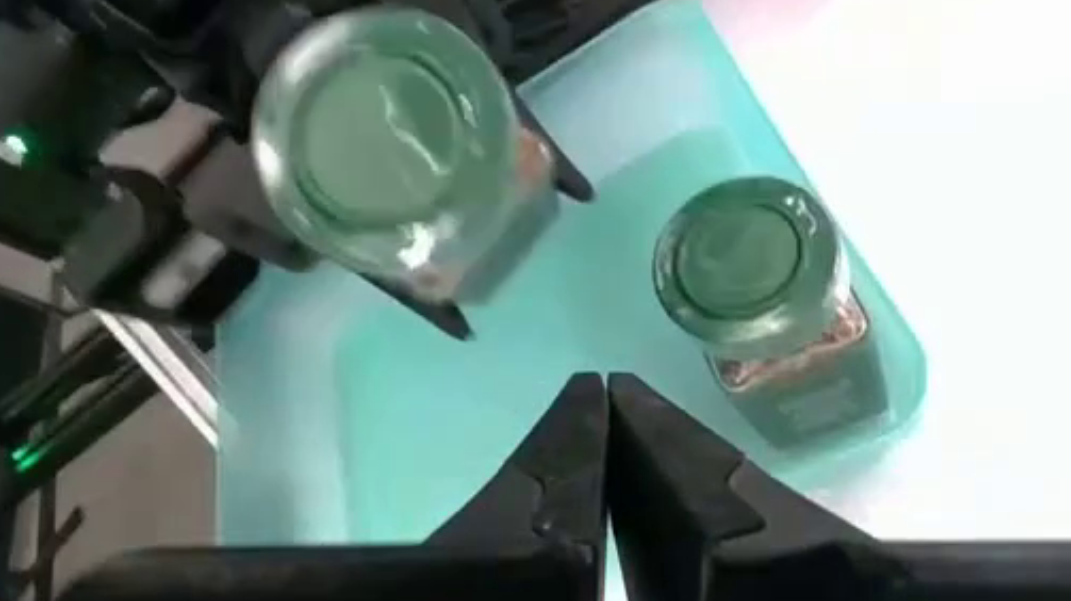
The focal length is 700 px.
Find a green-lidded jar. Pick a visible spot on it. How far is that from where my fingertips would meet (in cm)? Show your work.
Where the fingertips would meet: pixel (609, 402), depth: about 10.9 cm
Green-lidded jar: pixel (752, 267), depth: about 16.2 cm
Ahead = object depth - fingertip depth = 16.2 - 10.9 = 5.3 cm
Right of the fingertips: about 3.8 cm
Down from the fingertips: about -2.2 cm
Total distance = sqrt(ahead^2 + right^2 + down^2) = sqrt(5.3^2 + 3.8^2 + (-2.2)^2) = 6.9 cm
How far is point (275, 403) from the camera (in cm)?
35.0
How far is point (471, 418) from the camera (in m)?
0.320
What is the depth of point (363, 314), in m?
0.379
